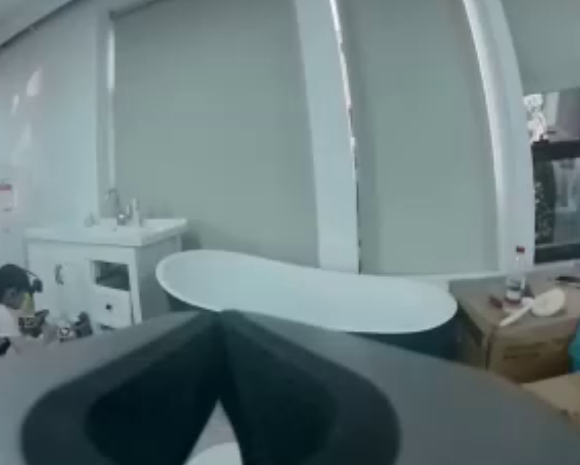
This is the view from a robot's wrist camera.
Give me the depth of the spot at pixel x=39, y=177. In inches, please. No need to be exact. 85 in
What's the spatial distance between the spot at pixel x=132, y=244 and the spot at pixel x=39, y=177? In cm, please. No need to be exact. 167 cm
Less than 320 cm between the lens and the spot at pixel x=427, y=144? yes
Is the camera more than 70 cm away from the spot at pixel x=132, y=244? yes
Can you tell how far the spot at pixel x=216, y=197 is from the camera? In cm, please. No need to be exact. 199 cm
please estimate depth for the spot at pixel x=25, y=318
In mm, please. 1270 mm
